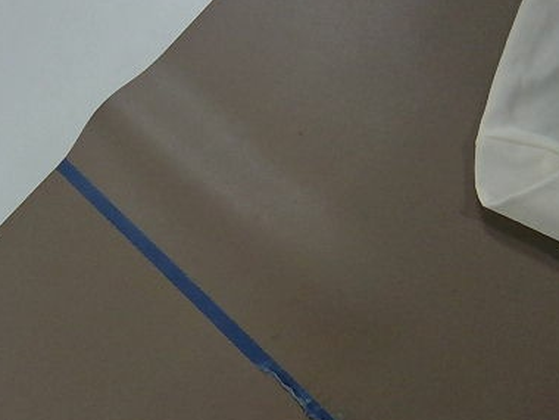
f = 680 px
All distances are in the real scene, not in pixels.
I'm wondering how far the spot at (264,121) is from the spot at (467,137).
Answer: approx. 12.6 cm
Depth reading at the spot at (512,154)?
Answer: approx. 41.3 cm
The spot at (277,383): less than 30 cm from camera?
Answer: no
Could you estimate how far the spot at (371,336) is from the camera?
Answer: approx. 39.9 cm
